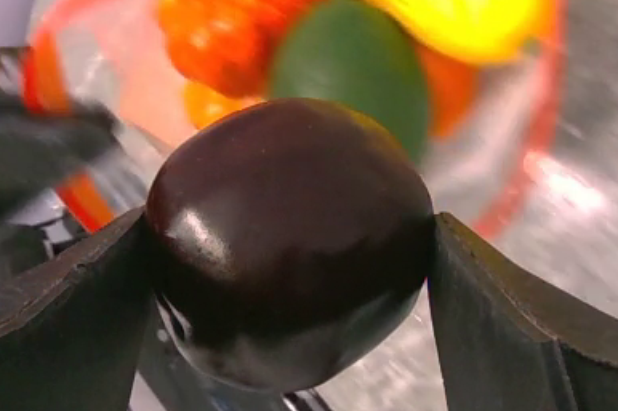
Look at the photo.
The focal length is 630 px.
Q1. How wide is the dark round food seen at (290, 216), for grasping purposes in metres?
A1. 0.062

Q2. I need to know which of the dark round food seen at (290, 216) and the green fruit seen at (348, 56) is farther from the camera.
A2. green fruit

